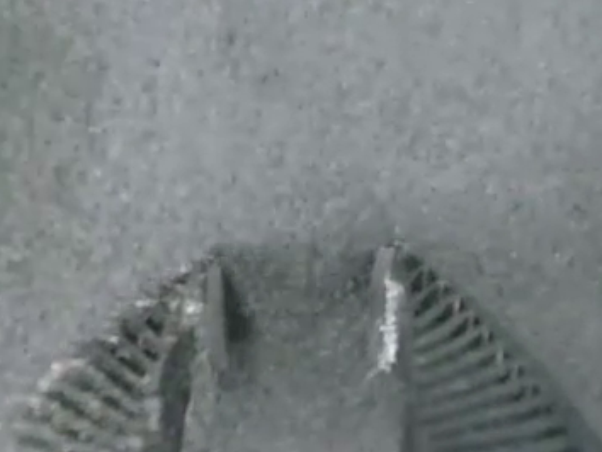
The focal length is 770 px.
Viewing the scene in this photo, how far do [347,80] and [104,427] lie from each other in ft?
0.236

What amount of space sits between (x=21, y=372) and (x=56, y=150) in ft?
0.139

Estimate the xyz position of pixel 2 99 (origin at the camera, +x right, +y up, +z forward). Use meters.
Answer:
(-0.053, 0.023, 0.136)

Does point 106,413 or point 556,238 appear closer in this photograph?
point 106,413

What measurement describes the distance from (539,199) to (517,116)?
0.016m

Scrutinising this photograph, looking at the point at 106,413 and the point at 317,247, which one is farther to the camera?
the point at 317,247

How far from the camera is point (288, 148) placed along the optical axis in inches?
5.49

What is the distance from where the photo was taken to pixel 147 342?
0.381ft

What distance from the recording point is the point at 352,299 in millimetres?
146

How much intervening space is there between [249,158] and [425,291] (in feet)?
0.130

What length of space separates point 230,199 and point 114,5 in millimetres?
40

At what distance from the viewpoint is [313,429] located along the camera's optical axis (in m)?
0.152

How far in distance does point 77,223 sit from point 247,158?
33 mm

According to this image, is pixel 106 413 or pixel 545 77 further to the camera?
pixel 545 77

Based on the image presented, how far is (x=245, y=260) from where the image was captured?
14.3 centimetres

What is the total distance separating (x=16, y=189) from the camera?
0.140 meters

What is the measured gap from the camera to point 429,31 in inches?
5.36

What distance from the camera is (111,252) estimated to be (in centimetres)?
14.2

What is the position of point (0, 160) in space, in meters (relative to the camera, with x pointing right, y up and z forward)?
(-0.054, 0.012, 0.139)

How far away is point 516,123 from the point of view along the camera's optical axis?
5.51 inches

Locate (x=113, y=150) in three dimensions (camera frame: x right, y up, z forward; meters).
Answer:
(-0.034, 0.014, 0.139)
